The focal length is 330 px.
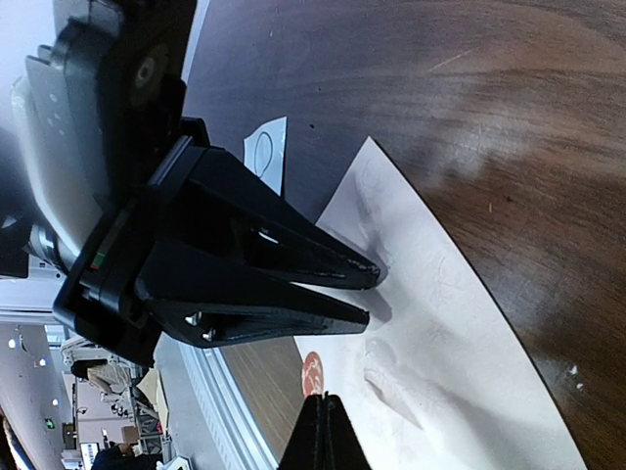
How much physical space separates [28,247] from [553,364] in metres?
0.218

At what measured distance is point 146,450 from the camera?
86.69 inches

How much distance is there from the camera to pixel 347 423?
74mm

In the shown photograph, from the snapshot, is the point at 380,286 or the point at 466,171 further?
the point at 380,286

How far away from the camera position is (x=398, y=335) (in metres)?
0.122

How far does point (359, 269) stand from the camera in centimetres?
12.1

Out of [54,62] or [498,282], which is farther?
[498,282]

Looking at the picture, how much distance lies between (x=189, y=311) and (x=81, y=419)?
3980 millimetres

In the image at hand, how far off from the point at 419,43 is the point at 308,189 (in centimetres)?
9.5

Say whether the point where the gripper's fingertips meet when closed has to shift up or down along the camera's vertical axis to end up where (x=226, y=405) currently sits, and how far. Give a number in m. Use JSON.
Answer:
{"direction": "down", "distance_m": 0.115}

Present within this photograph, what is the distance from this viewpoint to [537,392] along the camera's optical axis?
0.074 m

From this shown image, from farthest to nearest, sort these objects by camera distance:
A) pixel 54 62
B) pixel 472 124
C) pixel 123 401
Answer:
pixel 123 401 → pixel 472 124 → pixel 54 62

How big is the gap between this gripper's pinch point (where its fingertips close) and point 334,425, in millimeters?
21

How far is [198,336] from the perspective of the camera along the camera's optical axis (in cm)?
12.6

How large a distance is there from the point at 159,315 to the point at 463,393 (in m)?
0.107

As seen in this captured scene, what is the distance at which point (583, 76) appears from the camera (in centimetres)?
6.5

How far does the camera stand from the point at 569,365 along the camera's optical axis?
0.225ft

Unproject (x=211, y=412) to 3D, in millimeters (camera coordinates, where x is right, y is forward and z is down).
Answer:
(-117, 318, 199)

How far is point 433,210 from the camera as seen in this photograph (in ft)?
0.369

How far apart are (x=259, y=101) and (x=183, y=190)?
156mm

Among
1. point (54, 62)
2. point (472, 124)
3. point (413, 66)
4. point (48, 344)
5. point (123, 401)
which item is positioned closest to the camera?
point (54, 62)

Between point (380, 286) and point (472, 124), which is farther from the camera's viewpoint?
point (380, 286)

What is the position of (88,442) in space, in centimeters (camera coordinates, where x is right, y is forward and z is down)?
(-230.7, 231.4, 210.0)

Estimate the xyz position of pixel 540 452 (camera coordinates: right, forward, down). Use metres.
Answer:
(0.067, 0.069, 0.066)

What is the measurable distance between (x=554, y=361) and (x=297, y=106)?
18.3 centimetres

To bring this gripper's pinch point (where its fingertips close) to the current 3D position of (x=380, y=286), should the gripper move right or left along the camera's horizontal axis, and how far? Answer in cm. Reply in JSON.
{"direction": "right", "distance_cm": 2.4}

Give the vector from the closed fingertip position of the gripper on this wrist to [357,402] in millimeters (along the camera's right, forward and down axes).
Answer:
(17, 47, 24)
